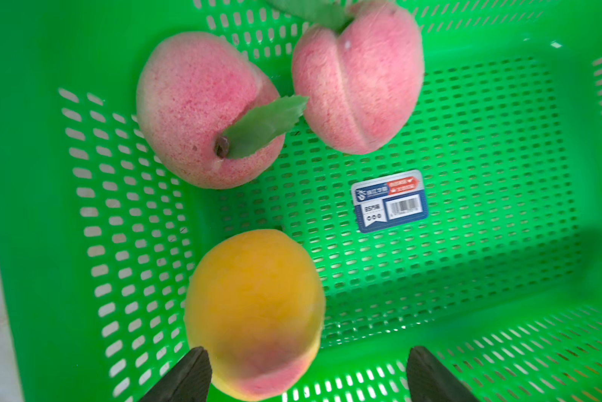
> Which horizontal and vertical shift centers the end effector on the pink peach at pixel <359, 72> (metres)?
Right 0.025 metres / up 0.092 metres.
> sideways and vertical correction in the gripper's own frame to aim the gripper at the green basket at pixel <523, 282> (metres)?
Right 0.170 metres / down 0.041 metres.
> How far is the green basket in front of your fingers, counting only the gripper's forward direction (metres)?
0.093 metres.
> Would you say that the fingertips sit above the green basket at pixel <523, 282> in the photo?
No.
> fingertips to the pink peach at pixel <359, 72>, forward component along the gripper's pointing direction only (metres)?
0.069 metres.
